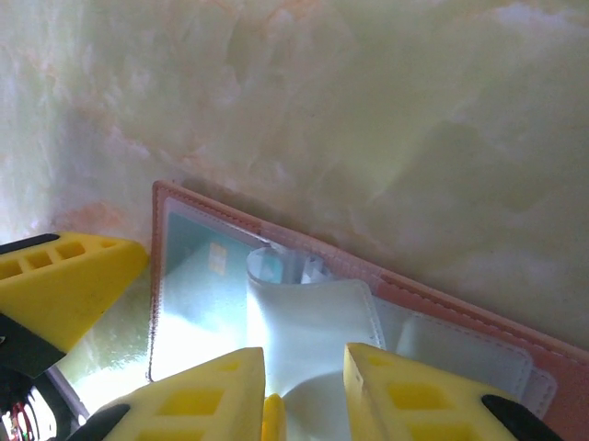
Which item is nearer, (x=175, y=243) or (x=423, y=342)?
(x=423, y=342)

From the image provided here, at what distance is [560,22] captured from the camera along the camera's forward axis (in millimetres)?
71

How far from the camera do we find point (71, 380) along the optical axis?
260mm

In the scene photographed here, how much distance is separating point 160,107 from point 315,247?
9.5 centimetres

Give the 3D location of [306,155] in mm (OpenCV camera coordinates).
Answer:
(3, -20, 111)

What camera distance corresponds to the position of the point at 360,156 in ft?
0.33

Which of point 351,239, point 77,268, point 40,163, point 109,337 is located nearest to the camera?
point 351,239

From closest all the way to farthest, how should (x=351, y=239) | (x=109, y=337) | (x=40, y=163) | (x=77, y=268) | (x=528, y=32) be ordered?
1. (x=528, y=32)
2. (x=351, y=239)
3. (x=77, y=268)
4. (x=109, y=337)
5. (x=40, y=163)

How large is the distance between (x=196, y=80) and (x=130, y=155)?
0.192 ft

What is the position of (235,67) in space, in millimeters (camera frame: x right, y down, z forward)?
(-22, -54, 124)

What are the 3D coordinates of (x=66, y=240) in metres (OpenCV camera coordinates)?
(-0.102, 0.008, 0.157)

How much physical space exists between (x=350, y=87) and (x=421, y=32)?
2.2 centimetres

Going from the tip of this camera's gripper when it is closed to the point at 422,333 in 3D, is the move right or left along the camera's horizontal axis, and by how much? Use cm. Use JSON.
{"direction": "right", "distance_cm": 3.1}

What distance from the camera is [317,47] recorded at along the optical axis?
0.341ft

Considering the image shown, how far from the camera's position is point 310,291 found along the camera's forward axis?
0.348 ft

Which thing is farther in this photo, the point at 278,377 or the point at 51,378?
the point at 51,378

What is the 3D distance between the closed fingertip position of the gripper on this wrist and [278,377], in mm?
31

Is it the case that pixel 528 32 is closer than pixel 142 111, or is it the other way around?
pixel 528 32

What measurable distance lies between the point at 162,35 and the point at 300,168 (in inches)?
3.45

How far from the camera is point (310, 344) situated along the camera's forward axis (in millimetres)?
110

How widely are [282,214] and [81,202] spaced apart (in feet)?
0.50

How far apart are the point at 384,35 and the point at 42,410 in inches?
13.61

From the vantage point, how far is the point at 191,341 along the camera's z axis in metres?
0.16

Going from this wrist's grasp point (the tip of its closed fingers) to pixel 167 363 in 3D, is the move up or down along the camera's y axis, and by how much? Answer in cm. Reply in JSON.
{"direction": "down", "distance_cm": 3.3}

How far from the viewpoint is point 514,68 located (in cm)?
7.7

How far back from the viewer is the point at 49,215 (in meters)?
0.24

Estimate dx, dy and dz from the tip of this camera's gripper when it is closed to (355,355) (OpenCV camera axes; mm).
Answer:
(12, -6, -11)
